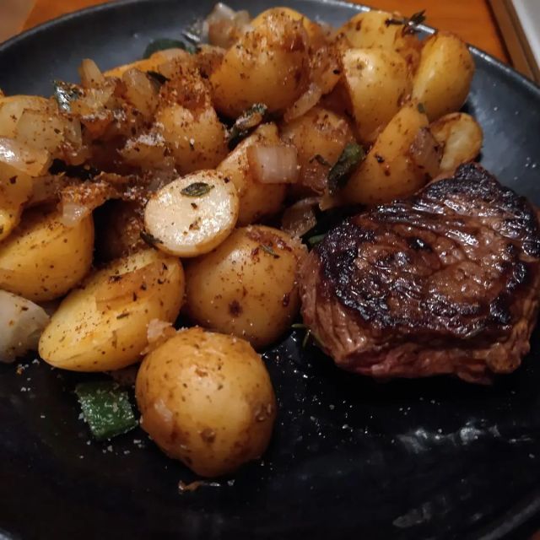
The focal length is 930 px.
the caramelized onion at (273,164)_width: 1.7 centimeters
width of the small yellow potato at (206,402): 3.6 centimeters
the roasted potato at (113,313) width (real): 2.6 centimeters
the roasted potato at (113,313) overall length: 4.7 centimeters
